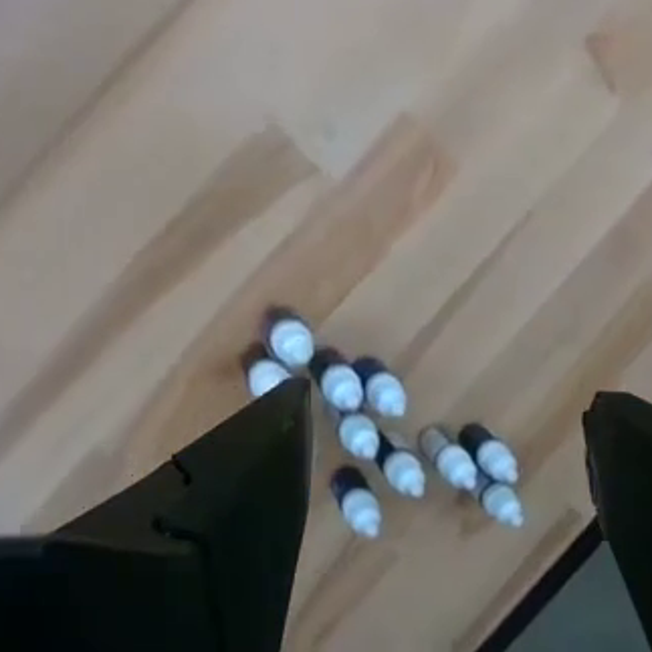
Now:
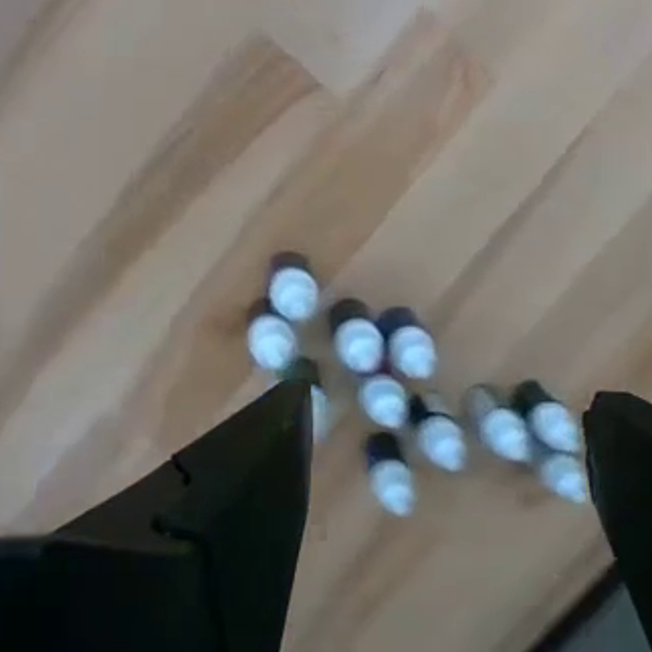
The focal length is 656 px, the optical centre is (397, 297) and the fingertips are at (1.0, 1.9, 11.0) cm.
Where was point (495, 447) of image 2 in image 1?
[450, 477]
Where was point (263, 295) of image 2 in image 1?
[259, 343]
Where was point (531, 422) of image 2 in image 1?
[478, 457]
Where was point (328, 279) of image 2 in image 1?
[314, 330]
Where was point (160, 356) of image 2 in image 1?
[157, 395]
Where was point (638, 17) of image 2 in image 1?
[570, 128]
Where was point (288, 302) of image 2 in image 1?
[290, 348]
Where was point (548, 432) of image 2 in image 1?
[492, 466]
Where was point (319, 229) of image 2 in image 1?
[310, 286]
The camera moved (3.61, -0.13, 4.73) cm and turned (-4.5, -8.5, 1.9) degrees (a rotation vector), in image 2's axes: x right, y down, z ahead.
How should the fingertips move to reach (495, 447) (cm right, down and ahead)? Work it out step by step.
Match in image 1: (450, 477)
Lens distortion: small
With the camera's turn undone = (450, 477) rotated by (4.5, 8.5, -1.9) degrees = (553, 423)
Shift in x = 553 − 495 = 58 px
Pixels from centre = 553 − 397 = 156 px
Depth = (focal length × move right − pixels from centre × move ahead) ÷ shift = (656 × 3.61 − 156 × 4.73) ÷ 58 = (2368.16 − 737.88) ÷ 58 = 1630.28 ÷ 58 = 28.1 cm
Right of the camera = (x − centre x) × depth ÷ focal length = (495 − 397) × 28.1 ÷ 656 = 4.2 cm
Down from the camera = (y − centre y) × depth ÷ focal length = (447 − 297) × 28.1 ÷ 656 = 6.4 cm
Offset = (right, down, depth) − fingertips = (4.2, 6.4, 28.1) − (1.0, 1.9, 11.0) = (3.2, 4.5, 17.1) cm
Would the fingertips close on that exact spot? no
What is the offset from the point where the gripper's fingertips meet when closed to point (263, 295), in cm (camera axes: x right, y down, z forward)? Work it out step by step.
Match in image 1: (259, 343)
Lens distortion: small
With the camera's turn undone = (259, 343) rotated by (4.5, 8.5, -1.9) degrees = (359, 294)
Shift in x = 359 − 263 = 96 px
Pixels from centre = 359 − 397 = -38 px
Depth = (focal length × move right − pixels from centre × move ahead) ÷ shift = (656 × 3.61 − (-38) × 4.73) ÷ 96 = (2368.16 − (-179.74)) ÷ 96 = 2547.9 ÷ 96 = 26.5 cm
Right of the camera = (x − centre x) × depth ÷ focal length = (263 − 397) × 26.5 ÷ 656 = -5.4 cm
Down from the camera = (y − centre y) × depth ÷ focal length = (295 − 297) × 26.5 ÷ 656 = -0.1 cm
Offset = (right, down, depth) − fingertips = (-5.4, -0.1, 26.5) − (1.0, 1.9, 11.0) = (-6.4, -2.0, 15.5) cm
Would the fingertips close on that exact spot? no
